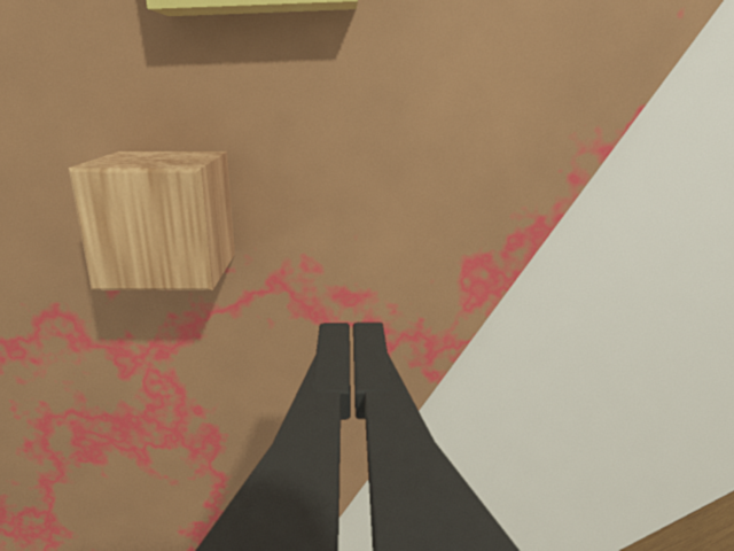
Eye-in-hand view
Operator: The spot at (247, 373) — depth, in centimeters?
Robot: 24.1 centimeters
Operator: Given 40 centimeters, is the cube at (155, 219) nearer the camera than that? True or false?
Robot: true
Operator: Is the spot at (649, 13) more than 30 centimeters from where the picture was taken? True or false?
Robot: false
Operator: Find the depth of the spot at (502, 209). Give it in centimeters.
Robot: 21.8 centimeters
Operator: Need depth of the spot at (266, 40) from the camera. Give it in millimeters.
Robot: 190 millimeters
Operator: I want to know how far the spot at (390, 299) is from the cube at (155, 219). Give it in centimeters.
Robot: 10.6 centimeters
